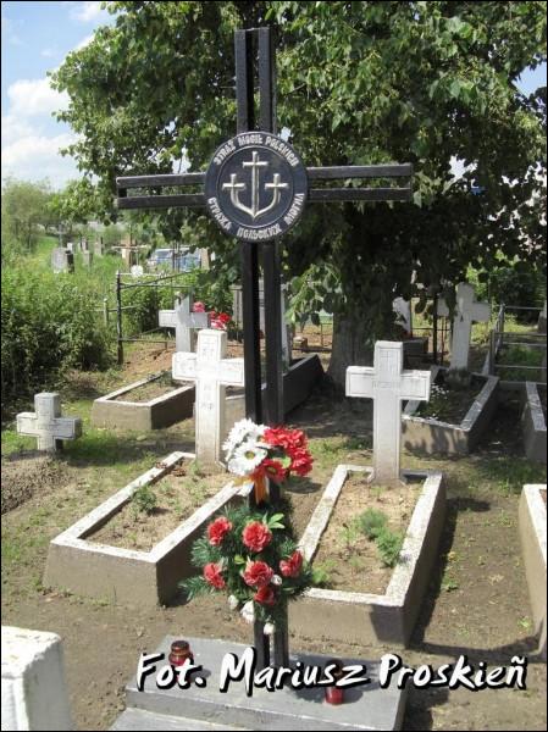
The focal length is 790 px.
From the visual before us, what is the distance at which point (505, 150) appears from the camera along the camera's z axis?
5.10 m

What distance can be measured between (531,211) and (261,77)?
322 centimetres

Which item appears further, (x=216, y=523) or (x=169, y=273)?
(x=169, y=273)

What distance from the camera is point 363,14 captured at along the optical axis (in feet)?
12.4

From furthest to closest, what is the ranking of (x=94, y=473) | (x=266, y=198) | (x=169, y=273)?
(x=169, y=273) > (x=94, y=473) > (x=266, y=198)

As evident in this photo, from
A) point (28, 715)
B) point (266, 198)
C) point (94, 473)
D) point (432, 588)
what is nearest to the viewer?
point (28, 715)

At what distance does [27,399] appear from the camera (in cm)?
414

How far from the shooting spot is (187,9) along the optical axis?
14.3ft

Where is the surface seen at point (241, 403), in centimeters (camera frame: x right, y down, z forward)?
(-23, 25, 543)

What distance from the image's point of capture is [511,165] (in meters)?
5.14

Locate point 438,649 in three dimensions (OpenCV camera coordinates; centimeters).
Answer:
(65, 113, 315)

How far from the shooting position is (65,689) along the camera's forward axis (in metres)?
2.22

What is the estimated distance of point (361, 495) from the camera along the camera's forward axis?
4.39 metres

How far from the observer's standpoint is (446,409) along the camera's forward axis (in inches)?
213

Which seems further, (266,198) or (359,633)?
(359,633)

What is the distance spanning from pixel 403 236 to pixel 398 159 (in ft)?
3.83

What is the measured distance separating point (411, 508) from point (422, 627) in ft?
2.99

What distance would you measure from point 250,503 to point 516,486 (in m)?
1.12

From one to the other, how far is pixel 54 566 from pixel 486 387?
8.98 ft

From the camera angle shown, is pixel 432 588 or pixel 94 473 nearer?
pixel 432 588

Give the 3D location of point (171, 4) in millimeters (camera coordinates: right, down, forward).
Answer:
(-569, -2009, 4406)

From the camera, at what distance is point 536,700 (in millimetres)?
2209

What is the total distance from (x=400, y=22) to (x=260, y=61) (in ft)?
4.99
